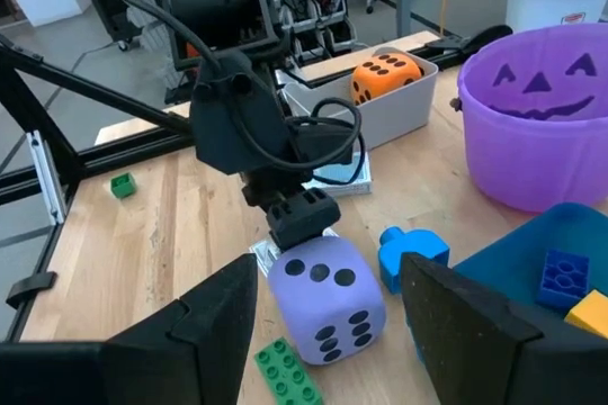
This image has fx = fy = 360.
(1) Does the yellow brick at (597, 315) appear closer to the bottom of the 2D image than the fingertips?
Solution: Yes.
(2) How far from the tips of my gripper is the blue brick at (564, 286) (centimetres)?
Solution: Around 29.1 centimeters to the blue brick at (564, 286).
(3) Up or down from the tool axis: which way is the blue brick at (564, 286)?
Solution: In the end effector's frame, the vertical direction toward the blue brick at (564, 286) is down.
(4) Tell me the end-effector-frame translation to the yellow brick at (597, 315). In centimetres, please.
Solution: 21.8 centimeters to the right, 11.7 centimeters down and 12.7 centimeters forward from the fingertips.
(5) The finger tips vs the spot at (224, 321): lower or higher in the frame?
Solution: In the frame, the finger tips appear higher than the spot at (224, 321).
